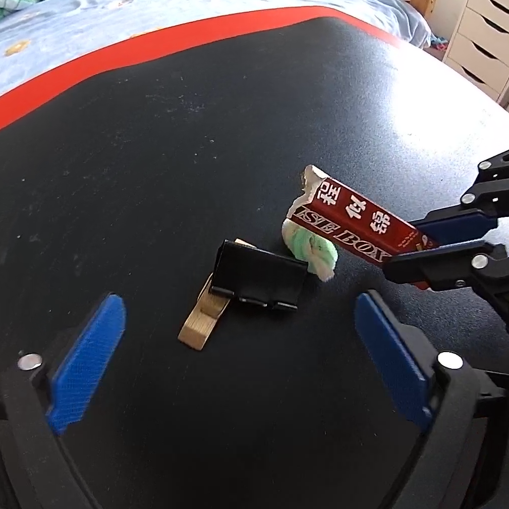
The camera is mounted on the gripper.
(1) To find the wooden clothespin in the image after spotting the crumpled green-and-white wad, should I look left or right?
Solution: left
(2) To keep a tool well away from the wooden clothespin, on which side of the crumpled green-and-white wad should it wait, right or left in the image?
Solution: right
